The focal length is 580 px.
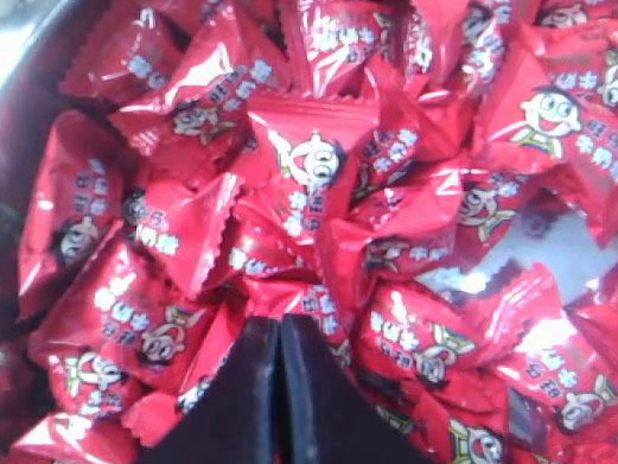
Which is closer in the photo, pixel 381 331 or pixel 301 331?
pixel 301 331

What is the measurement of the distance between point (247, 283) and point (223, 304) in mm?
13

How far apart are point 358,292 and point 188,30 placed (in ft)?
0.23

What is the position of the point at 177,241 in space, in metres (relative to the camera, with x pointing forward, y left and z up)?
(0.135, 0.031, -0.002)

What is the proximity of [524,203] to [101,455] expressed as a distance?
0.387 feet

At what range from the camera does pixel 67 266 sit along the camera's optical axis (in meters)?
0.13

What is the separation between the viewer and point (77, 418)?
131mm

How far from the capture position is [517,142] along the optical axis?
0.13 meters

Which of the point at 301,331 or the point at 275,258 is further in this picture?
the point at 275,258

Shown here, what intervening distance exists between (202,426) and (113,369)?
0.07 metres

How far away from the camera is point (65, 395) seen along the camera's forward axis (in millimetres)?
135

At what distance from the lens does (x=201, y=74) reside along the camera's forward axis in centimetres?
12.5

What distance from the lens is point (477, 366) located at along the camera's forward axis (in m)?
0.14

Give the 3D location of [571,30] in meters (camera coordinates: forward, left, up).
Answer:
(0.137, -0.060, 0.047)

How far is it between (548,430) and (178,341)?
0.303ft

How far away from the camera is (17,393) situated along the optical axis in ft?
0.46

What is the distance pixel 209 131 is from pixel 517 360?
0.292 ft

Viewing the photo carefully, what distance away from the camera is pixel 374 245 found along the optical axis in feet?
0.42

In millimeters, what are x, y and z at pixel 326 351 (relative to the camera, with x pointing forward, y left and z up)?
(100, -3, -20)

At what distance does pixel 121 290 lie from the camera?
135 mm

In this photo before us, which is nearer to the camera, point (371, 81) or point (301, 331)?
point (301, 331)
